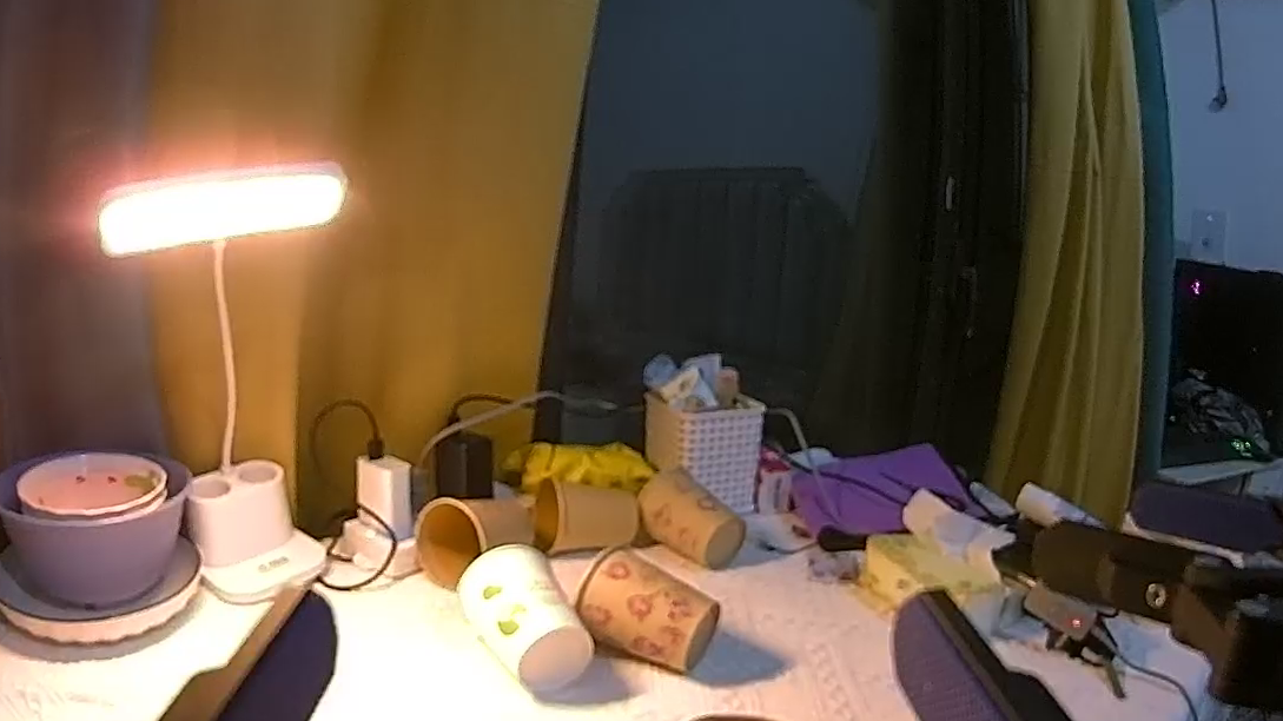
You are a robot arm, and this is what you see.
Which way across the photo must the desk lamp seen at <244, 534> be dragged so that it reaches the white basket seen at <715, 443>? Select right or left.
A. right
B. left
A

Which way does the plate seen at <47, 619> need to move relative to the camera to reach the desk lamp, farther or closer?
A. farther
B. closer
A

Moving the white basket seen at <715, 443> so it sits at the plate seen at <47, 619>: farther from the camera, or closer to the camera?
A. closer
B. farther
A

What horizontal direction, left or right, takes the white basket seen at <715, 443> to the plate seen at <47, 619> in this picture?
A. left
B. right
A

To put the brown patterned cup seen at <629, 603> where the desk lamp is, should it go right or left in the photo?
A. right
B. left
B

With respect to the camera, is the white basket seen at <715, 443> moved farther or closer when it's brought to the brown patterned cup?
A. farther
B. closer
B

